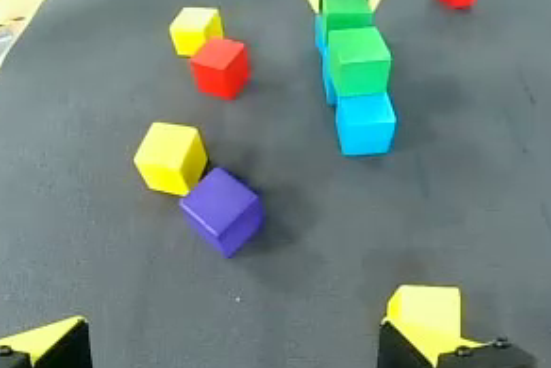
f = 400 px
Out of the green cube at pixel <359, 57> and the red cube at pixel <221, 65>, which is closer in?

The green cube.

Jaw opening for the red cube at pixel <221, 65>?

4.0 cm.

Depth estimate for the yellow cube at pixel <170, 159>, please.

21.7 cm.

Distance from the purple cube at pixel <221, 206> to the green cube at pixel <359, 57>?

10.9 cm.

